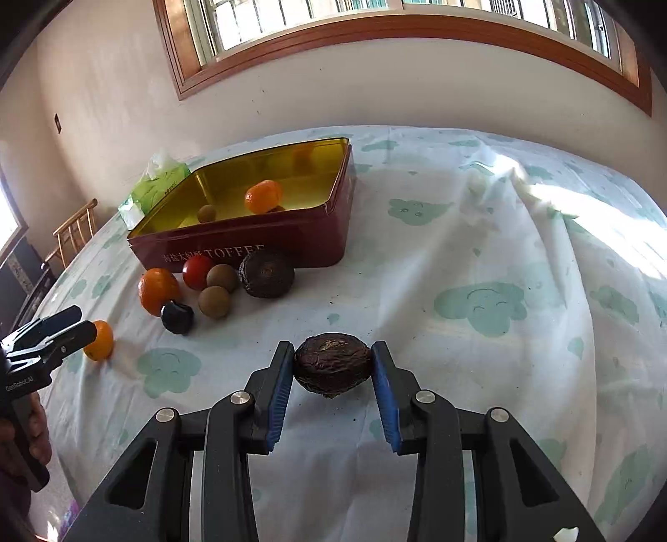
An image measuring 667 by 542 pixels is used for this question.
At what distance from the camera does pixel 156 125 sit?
0.75 metres

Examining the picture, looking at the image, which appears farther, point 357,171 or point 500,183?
point 357,171

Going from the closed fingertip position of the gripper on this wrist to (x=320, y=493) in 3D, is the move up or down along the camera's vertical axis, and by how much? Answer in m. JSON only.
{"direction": "down", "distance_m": 0.061}

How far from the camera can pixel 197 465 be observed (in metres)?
0.10

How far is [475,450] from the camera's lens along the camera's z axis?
61mm

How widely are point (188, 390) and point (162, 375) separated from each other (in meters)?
0.03

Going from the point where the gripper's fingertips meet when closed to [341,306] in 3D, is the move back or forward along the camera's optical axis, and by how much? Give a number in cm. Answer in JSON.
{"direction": "forward", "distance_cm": 3.6}

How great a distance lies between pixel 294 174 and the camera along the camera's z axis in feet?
1.06

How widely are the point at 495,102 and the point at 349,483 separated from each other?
2.341 ft

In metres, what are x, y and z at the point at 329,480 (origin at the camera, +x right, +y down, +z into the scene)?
(-0.001, 0.092, 0.095)

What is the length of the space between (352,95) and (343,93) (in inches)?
1.04

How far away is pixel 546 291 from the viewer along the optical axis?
5.36 inches

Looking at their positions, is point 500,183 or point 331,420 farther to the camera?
point 500,183

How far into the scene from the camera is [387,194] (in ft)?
0.84

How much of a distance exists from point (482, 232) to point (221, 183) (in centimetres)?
34.9

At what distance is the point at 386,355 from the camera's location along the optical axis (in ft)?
0.34

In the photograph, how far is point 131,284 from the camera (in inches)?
9.29

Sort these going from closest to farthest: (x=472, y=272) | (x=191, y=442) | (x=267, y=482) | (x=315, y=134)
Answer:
(x=191, y=442), (x=267, y=482), (x=472, y=272), (x=315, y=134)

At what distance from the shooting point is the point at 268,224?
0.17 meters

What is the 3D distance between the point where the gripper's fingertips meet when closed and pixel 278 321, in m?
0.05

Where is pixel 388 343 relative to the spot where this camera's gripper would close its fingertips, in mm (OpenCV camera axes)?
(31, -2, 12)

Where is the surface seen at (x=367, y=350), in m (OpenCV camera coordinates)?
(0.016, 0.030, 0.113)

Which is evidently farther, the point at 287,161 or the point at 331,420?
the point at 287,161

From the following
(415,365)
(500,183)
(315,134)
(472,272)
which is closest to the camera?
(415,365)

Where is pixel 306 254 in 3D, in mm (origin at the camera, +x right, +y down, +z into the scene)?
(-20, -22, 189)

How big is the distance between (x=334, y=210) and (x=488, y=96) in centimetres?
57.9

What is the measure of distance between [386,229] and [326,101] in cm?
56.3
